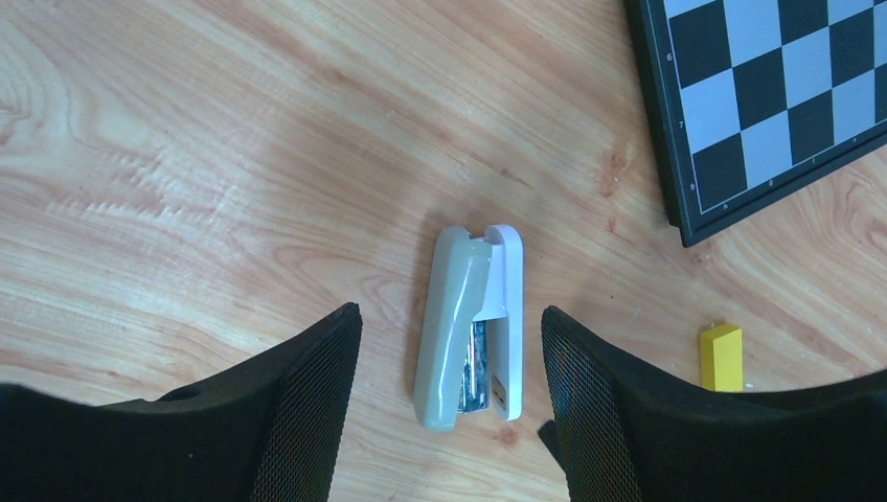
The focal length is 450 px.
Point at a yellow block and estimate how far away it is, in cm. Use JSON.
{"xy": [723, 357], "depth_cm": 30.1}
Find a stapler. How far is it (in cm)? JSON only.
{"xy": [467, 327], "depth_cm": 21.7}
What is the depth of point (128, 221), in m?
0.188
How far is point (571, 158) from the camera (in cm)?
24.6
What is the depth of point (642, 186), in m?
0.265
